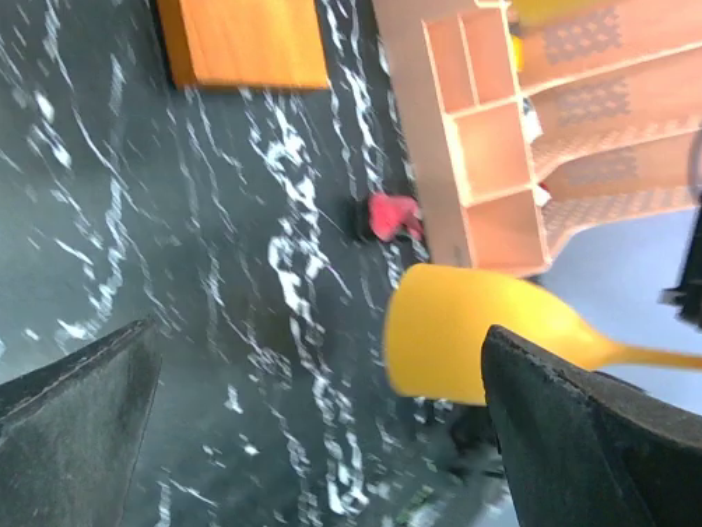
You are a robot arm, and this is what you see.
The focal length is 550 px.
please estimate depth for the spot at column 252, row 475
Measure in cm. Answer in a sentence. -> The camera is separated from the spot at column 252, row 475 by 32.7 cm.
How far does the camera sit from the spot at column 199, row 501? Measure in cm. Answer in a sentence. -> From the lens, the spot at column 199, row 501 is about 29.4 cm away.
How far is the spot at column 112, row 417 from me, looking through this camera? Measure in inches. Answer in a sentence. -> The camera is separated from the spot at column 112, row 417 by 4.5 in.
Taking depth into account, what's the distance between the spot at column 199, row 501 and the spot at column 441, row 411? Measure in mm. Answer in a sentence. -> Going straight from the spot at column 199, row 501 to the spot at column 441, row 411 covers 292 mm.
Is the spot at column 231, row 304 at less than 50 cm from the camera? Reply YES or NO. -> YES
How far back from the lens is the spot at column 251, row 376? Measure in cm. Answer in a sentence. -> The camera sees the spot at column 251, row 376 at a depth of 33.1 cm.
